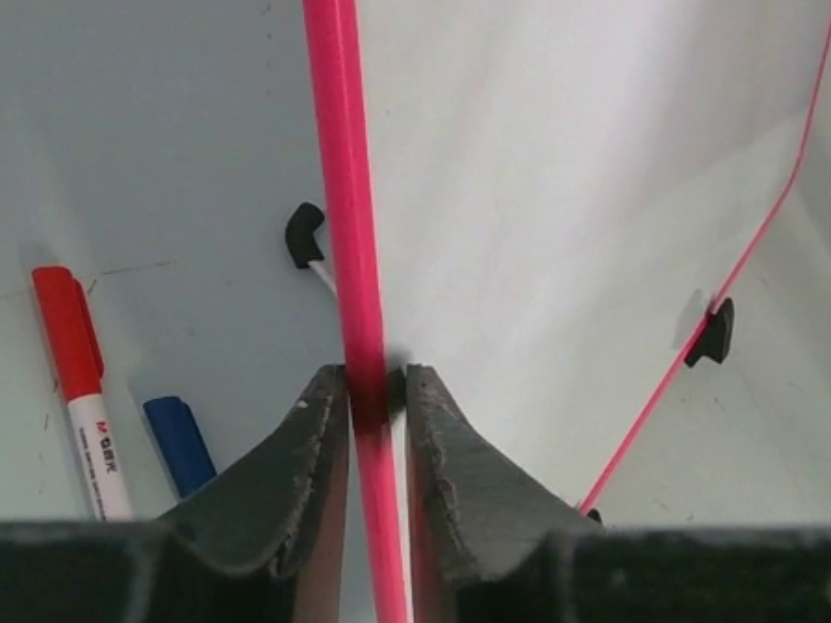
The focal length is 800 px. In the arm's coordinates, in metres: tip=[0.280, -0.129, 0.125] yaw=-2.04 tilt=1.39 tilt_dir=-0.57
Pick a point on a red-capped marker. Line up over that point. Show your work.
Red-capped marker: at (75, 366)
Where the gripper would land: (187, 515)
Gap right in the image ~ -0.041 m
Gap up in the image ~ 0.037 m
Image right, in the arm's axes = (cos(yaw), sin(yaw)) = (cos(-2.04), sin(-2.04)) = (-0.452, -0.892)
Image up, in the arm's axes = (-sin(yaw), cos(yaw)) = (0.892, -0.452)
Move = gap right * image right + gap up * image up = -0.041 * (-0.452, -0.892) + 0.037 * (0.892, -0.452) = (0.052, 0.020) m
Goal = tip + move = (0.280, -0.129) + (0.052, 0.020) = (0.332, -0.109) m
Length of the move = sqrt(0.052**2 + 0.020**2) = 0.056 m
Lined up before the move (within 0.02 m)? 0.056 >= 0.02, so no
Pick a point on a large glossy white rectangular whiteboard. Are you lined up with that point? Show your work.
Large glossy white rectangular whiteboard: at (598, 119)
Where the gripper would land: (187, 515)
Gap right in the image ~ 0.054 m
Gap up in the image ~ 0.075 m
Image right, in the arm's axes = (cos(yaw), sin(yaw)) = (cos(-2.04), sin(-2.04)) = (-0.452, -0.892)
Image up, in the arm's axes = (-sin(yaw), cos(yaw)) = (0.892, -0.452)
Move = gap right * image right + gap up * image up = 0.054 * (-0.452, -0.892) + 0.075 * (0.892, -0.452) = (0.042, -0.082) m
Goal = tip + move = (0.280, -0.129) + (0.042, -0.082) = (0.322, -0.211) m
Length of the move = sqrt(0.042**2 + (-0.082)**2) = 0.092 m
Lined up (within 0.02 m)? 0.092 >= 0.02, so no
